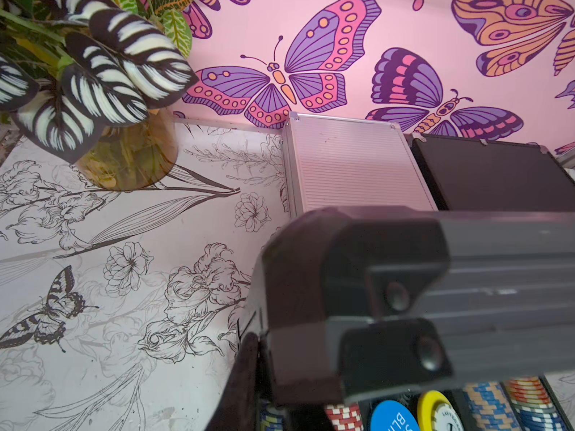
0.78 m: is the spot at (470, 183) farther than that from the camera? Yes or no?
no

